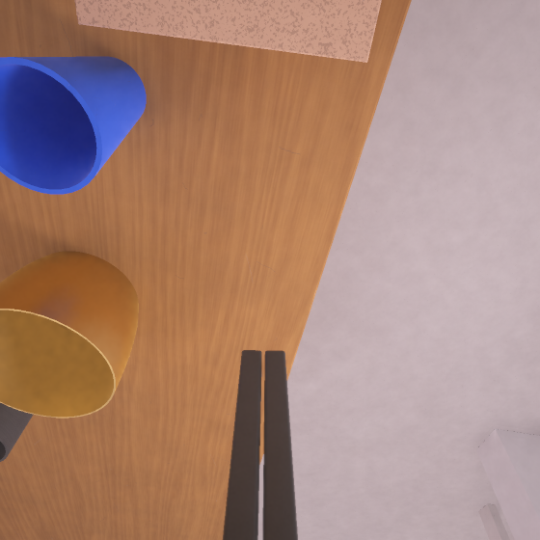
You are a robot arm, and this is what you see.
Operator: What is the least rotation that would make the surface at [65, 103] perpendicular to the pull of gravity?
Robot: 84 deg
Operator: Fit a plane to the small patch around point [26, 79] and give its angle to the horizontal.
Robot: 85 deg
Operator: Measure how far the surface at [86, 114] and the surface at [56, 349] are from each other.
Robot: 25.9 cm
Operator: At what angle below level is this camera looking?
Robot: 55 deg
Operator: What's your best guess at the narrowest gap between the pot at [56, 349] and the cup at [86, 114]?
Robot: 11.3 cm
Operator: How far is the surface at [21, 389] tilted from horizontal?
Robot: 89 deg
